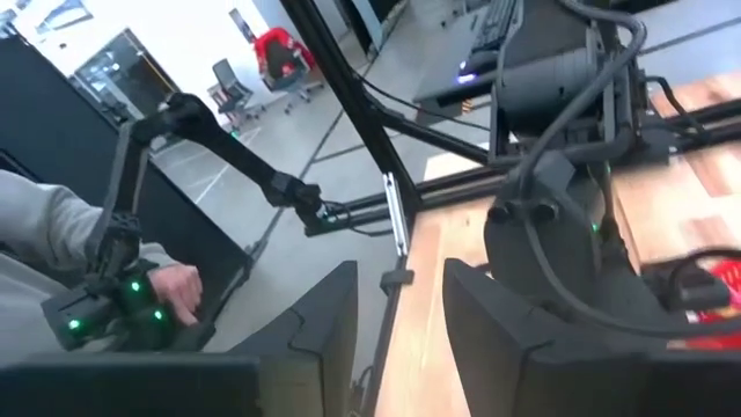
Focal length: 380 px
- Distance the end effector must still advance to draw level with the red basket seen at (726, 268)?
- 23 cm
- Relative to the hand, does the red basket seen at (726, 268) fall on the left or right?
- right
